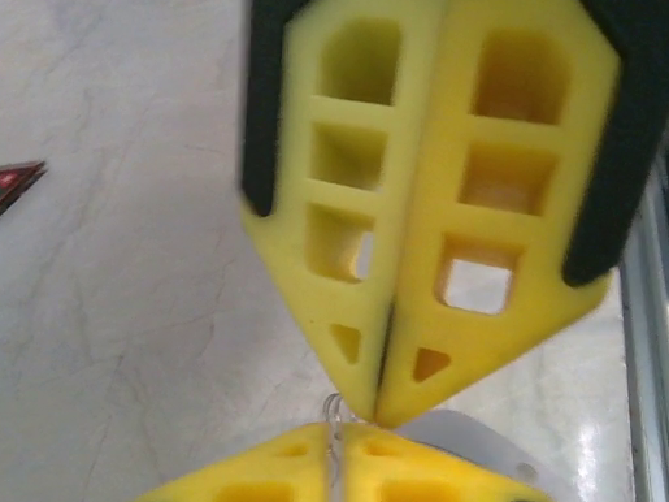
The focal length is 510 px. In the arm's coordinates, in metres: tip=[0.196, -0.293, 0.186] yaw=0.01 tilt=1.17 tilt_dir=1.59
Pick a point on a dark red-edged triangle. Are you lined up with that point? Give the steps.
Dark red-edged triangle: at (1, 187)
Spot straight below the gripper: (336, 451)
Error right in the image ≈ -0.253 m
Error up in the image ≈ 0.256 m
Image right, in the arm's axes = (cos(yaw), sin(yaw)) = (cos(0.01), sin(0.01)) = (1.000, 0.010)
Image up, in the arm's axes = (-sin(yaw), cos(yaw)) = (-0.010, 1.000)
Move = error right × image right + error up × image up = -0.253 × (1.000, 0.010) + 0.256 × (-0.010, 1.000) = (-0.256, 0.253) m
New position = tip + move = (0.196, -0.293) + (-0.256, 0.253) = (-0.060, -0.040) m
Length of the move = √((-0.256)² + 0.253²) = 0.360 m
Lined up (within 0.02 m)? 0.360 ≥ 0.02, so no
